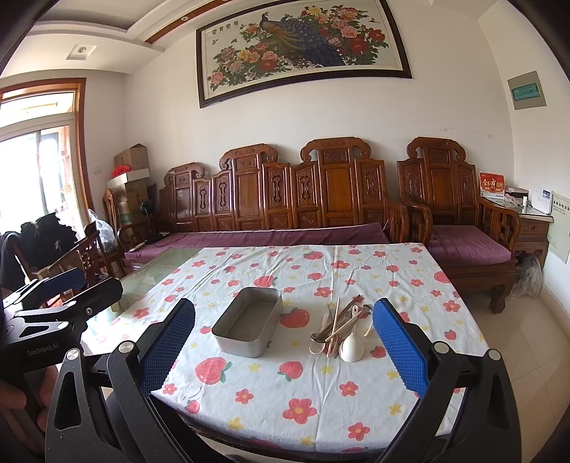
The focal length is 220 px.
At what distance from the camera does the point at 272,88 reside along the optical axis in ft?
4.79

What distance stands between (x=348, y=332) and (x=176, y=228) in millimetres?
1966

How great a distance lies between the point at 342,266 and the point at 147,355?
0.76 m

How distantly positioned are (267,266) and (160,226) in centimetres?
172.2

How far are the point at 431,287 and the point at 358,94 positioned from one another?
1.45m

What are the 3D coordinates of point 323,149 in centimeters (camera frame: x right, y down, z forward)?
(29.2, -66.8, 149.4)

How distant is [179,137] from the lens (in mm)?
1809

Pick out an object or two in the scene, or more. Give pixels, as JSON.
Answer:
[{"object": "window", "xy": [39, 171]}]

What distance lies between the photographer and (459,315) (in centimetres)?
41.5

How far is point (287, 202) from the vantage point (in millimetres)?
1638

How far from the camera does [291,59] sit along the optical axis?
4.271ft

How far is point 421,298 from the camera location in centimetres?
52.2

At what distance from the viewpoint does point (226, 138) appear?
1.70 m

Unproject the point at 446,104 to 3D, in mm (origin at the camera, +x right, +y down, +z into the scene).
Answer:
(1264, -1055, 1105)

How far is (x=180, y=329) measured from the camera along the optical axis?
3.70 inches

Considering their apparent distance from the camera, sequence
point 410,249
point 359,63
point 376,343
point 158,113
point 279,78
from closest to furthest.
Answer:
1. point 376,343
2. point 410,249
3. point 359,63
4. point 279,78
5. point 158,113

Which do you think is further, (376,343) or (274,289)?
(274,289)

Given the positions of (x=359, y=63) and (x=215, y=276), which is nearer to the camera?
(x=215, y=276)
